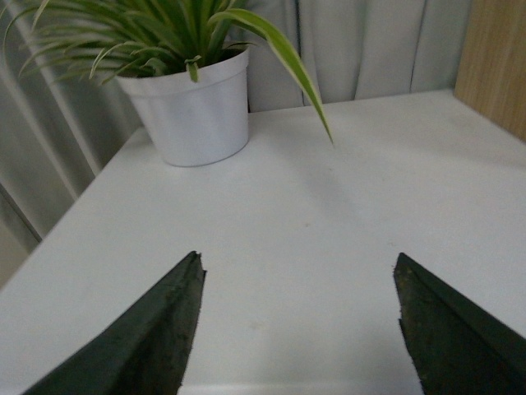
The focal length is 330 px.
Looking down the gripper's axis, the fingertips are behind the plant at x=110, y=39 by 36.1 cm.
The lateral and vertical move bringing the gripper in line with the plant at x=110, y=39 is 19.2 cm to the left and 4.4 cm up.
